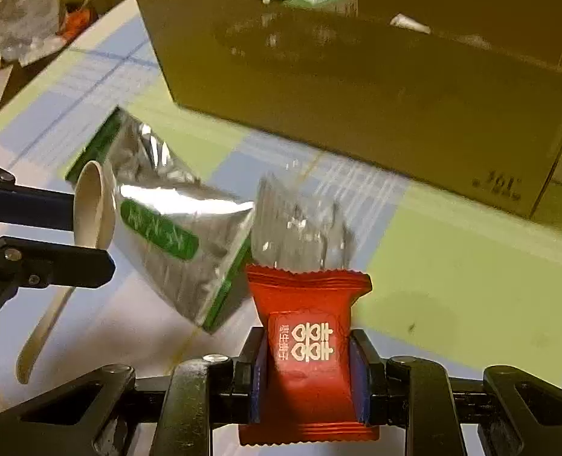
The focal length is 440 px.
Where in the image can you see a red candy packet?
[309,298]

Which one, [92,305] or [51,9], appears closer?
[92,305]

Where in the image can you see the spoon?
(94, 201)

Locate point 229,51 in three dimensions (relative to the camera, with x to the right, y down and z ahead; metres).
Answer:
(-0.040, -0.134, 0.323)

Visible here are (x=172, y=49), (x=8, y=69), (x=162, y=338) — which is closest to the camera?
(x=162, y=338)

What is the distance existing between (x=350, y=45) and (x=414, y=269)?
15.1cm

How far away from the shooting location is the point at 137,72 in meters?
0.47

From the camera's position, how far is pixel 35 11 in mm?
1016

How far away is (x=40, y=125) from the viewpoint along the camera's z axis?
440mm

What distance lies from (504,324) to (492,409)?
0.692 feet

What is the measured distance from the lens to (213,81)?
363 millimetres

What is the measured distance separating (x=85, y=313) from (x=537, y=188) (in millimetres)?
328

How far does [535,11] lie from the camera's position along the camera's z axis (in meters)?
0.35

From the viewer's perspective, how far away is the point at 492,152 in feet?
0.89

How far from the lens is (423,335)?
0.26m

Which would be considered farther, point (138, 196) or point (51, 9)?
point (51, 9)

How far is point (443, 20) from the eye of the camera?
419 millimetres

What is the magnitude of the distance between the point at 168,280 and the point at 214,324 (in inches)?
1.61

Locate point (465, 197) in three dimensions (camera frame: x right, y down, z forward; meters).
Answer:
(0.137, -0.023, 0.317)
